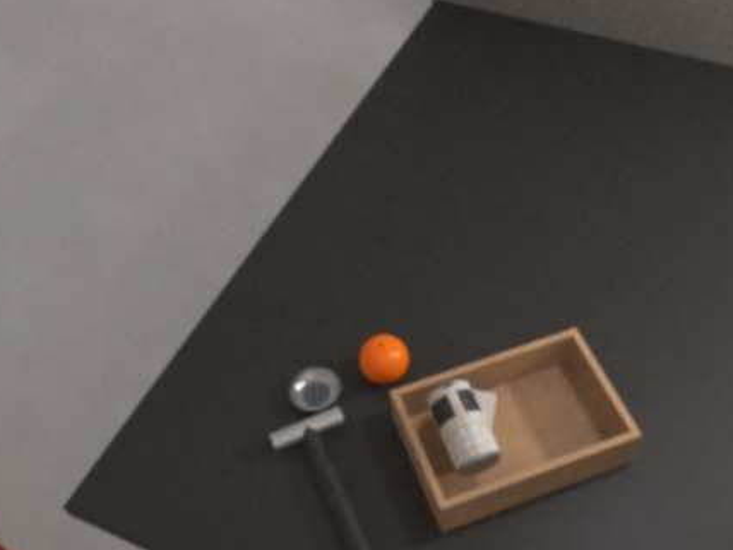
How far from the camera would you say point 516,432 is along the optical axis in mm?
1295

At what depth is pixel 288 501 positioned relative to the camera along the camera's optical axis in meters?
1.260

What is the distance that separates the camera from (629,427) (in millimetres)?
1204

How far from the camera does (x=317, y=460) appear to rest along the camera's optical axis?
127.2 centimetres

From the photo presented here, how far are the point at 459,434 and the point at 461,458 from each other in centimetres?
3.3

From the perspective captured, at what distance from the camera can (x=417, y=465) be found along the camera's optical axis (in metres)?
1.240

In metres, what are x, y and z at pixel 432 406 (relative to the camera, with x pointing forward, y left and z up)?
(1.229, -0.093, -0.186)

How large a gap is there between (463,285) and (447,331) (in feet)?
0.328

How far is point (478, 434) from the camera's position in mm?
1182

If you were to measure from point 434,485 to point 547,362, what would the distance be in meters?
0.295

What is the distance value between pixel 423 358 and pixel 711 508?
47.9 centimetres

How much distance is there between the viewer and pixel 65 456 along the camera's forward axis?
93.73 inches

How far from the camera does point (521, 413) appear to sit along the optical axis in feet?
4.314

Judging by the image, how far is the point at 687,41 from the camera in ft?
5.913

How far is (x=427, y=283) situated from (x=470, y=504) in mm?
440

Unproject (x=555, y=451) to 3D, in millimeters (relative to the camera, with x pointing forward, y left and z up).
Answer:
(1270, -277, -259)

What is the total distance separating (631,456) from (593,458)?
0.255ft

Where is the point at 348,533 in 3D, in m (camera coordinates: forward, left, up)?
(1.196, 0.025, -0.355)
